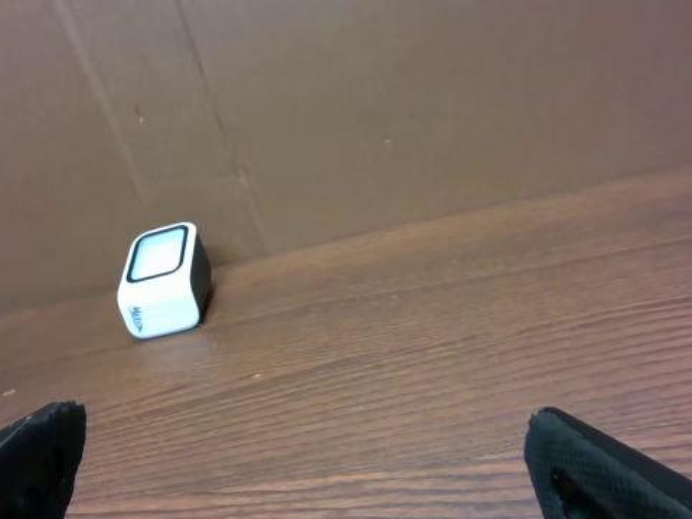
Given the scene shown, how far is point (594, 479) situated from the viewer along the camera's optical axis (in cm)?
7.6

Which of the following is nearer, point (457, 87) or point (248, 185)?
point (457, 87)

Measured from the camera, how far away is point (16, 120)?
0.586 metres

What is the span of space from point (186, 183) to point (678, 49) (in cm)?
59.9

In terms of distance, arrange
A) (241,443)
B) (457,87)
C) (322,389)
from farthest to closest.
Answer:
1. (457,87)
2. (322,389)
3. (241,443)

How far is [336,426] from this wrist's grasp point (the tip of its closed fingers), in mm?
271

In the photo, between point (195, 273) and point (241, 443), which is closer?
point (241, 443)

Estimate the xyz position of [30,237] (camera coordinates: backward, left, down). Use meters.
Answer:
(-0.663, 0.475, -0.034)

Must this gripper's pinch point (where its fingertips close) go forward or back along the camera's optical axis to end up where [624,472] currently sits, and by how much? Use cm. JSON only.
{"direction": "back", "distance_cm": 2.4}

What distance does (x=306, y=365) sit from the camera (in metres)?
0.422

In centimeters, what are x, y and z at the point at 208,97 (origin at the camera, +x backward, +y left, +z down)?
(-57.0, 17.2, -20.3)

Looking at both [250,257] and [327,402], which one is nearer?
[327,402]

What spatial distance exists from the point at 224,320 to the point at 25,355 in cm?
28.4

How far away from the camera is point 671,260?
438mm

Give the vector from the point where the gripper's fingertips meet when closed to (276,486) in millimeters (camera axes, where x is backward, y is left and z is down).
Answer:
(-218, 39, 119)

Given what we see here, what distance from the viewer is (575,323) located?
1.286ft

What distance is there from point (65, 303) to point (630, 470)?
78.8 cm

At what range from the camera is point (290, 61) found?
1.805ft

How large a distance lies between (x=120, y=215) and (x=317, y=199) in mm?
286

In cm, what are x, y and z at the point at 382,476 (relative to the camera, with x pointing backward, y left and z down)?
(-30.3, -2.3, 13.9)

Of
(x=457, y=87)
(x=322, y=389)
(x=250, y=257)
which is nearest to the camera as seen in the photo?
(x=322, y=389)

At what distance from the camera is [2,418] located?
1.490 feet

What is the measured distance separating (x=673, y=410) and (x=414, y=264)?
281mm

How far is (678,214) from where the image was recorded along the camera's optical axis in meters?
0.505

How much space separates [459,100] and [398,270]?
21.7cm

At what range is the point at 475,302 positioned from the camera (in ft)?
1.475

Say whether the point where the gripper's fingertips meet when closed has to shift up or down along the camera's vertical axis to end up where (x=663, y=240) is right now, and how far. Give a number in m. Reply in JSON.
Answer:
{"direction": "up", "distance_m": 0.053}
